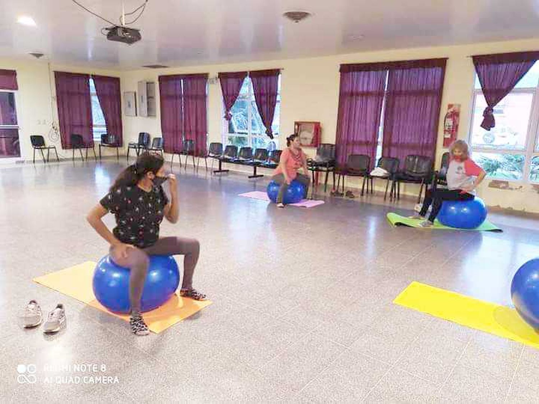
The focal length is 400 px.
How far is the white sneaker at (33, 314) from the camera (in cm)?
251.0
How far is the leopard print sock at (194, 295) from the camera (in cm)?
291.2
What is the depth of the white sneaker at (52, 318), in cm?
245.7
